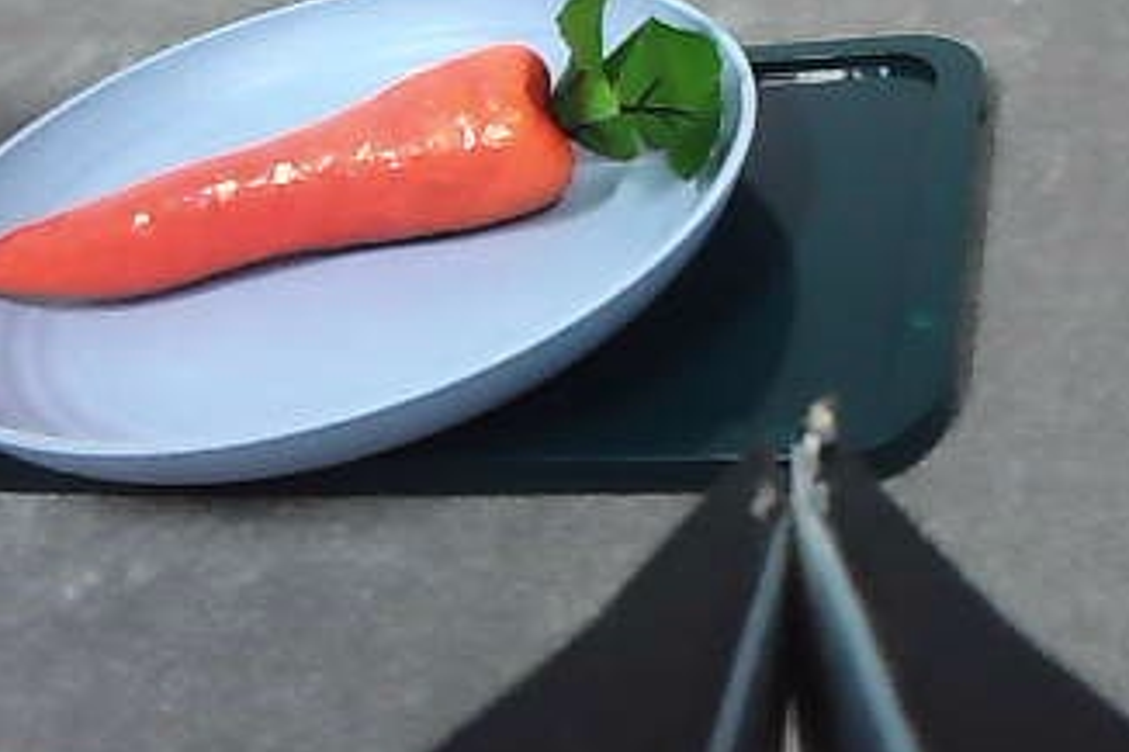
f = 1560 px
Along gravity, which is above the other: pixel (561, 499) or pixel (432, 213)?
pixel (432, 213)
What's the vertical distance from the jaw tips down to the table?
approximately 12.5 cm
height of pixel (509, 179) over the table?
approximately 2.7 cm
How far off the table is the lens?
approximately 21.7 cm
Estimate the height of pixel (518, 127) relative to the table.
approximately 3.7 cm
